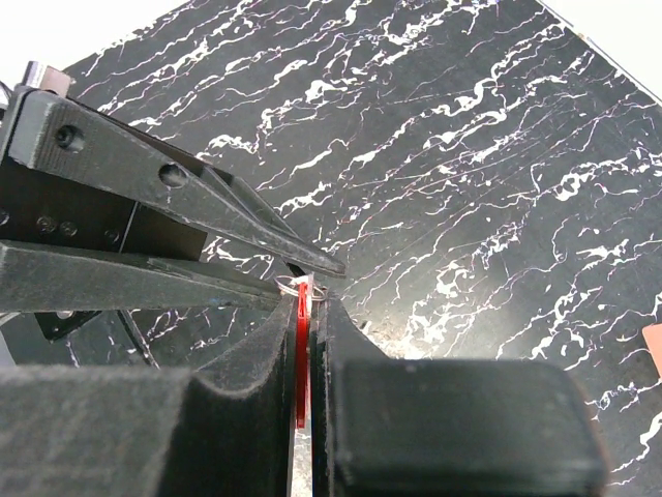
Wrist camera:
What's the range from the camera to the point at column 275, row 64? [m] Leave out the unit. 0.573
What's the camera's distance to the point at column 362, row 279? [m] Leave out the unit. 0.471
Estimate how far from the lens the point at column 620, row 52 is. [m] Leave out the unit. 0.548
